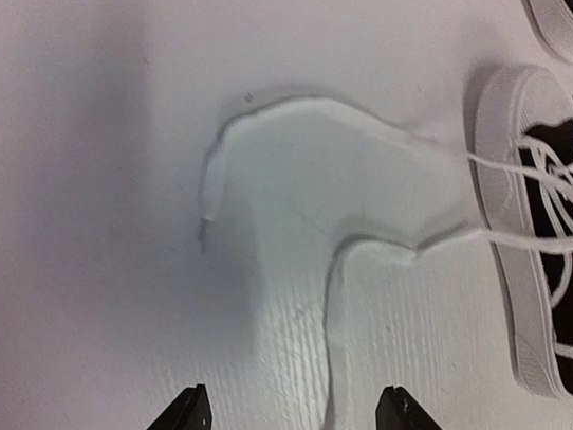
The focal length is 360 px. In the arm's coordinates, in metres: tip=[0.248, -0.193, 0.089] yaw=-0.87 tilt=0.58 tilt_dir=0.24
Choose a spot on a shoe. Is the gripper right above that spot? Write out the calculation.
Shoe: pixel (572, 289)
Where the gripper would land: (251, 331)
Gap right in the picture ≈ 0.181 m
Gap up in the picture ≈ 0.013 m
Picture right, in the arm's axes = (cos(yaw), sin(yaw)) = (cos(-0.87), sin(-0.87)) = (0.645, -0.764)
Picture up, in the arm's axes = (-sin(yaw), cos(yaw)) = (0.764, 0.645)
Move = gap right × picture right + gap up × picture up = 0.181 × (0.645, -0.764) + 0.013 × (0.764, 0.645) = (0.127, -0.130) m
Goal = tip + move = (0.248, -0.193) + (0.127, -0.130) = (0.375, -0.323) m
Length of the move = √(0.127² + (-0.130)²) = 0.182 m
Lined up (within 0.02 m)? 0.182 ≥ 0.02, so no
